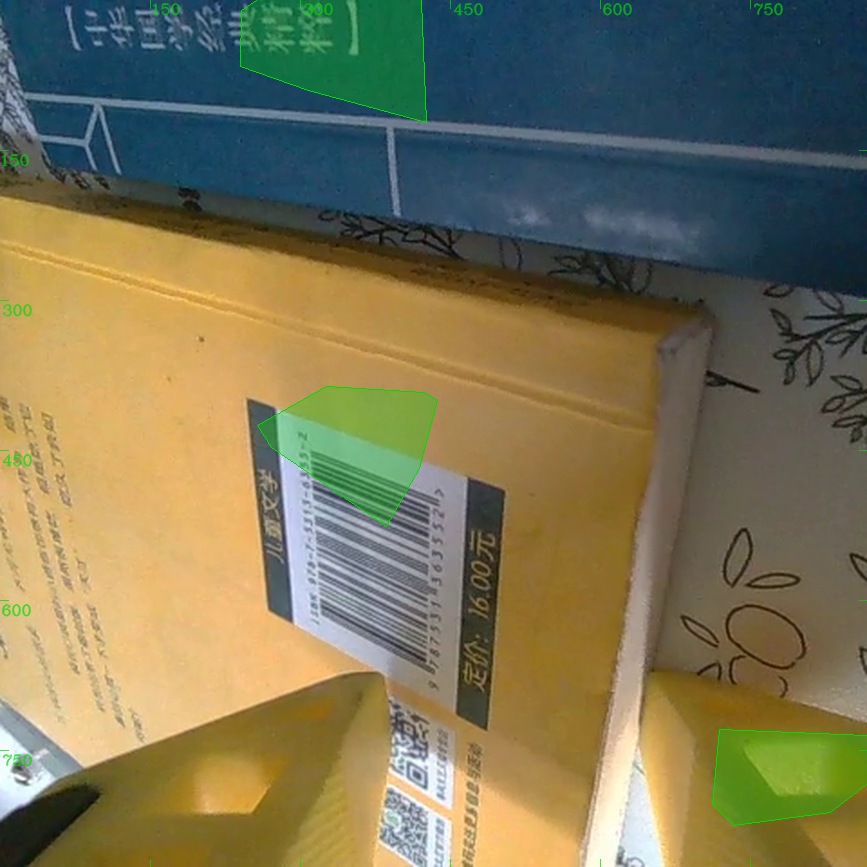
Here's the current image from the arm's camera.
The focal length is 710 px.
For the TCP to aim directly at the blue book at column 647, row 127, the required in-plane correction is 10 millimetres right and 70 millimetres up.
